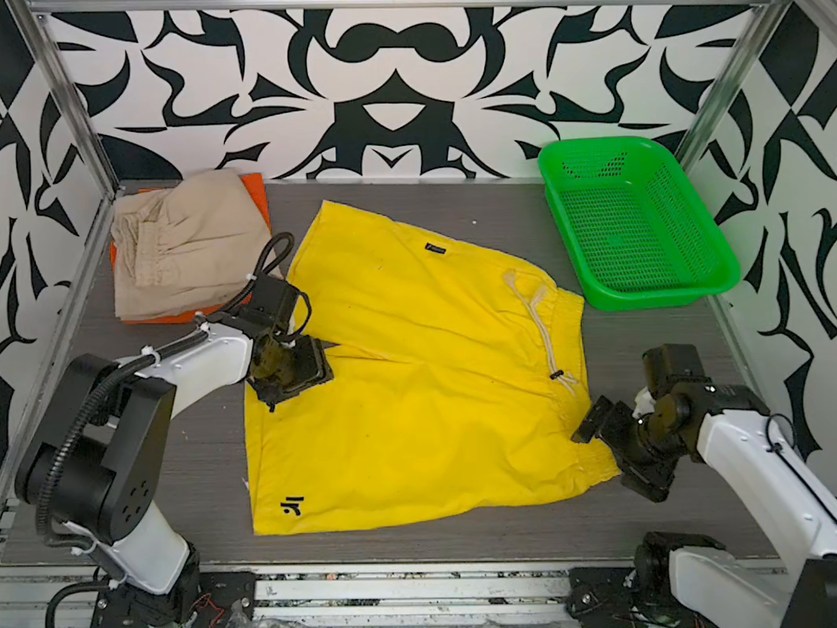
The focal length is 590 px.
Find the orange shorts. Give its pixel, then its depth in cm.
(255, 181), 124.2 cm
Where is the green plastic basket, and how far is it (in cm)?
(634, 229), 116.2 cm
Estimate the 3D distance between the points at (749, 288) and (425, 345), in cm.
58.2
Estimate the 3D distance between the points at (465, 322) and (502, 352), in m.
0.081
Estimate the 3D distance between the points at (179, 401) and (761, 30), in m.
1.078
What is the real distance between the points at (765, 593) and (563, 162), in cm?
82.9
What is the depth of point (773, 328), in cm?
98.1
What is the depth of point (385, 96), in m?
1.123
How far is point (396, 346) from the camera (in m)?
0.983
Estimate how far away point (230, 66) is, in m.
1.079
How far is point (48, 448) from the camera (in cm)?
47.3
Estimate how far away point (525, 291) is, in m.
1.044
